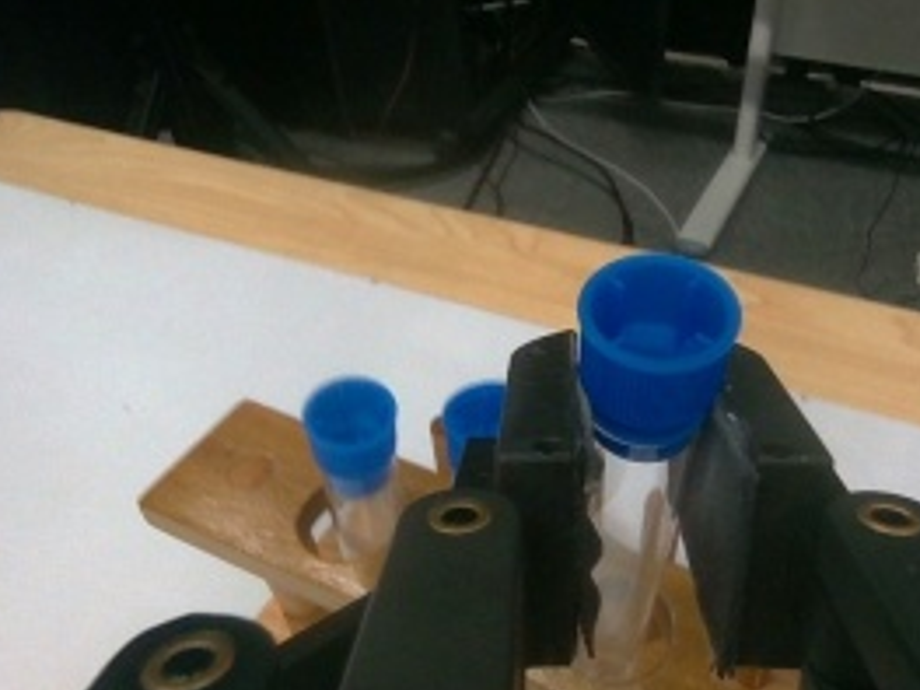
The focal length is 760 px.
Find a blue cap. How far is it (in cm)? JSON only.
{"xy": [655, 302], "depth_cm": 8.5}
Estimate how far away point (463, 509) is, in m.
0.071
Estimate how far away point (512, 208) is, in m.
1.586
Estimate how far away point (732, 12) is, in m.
1.951
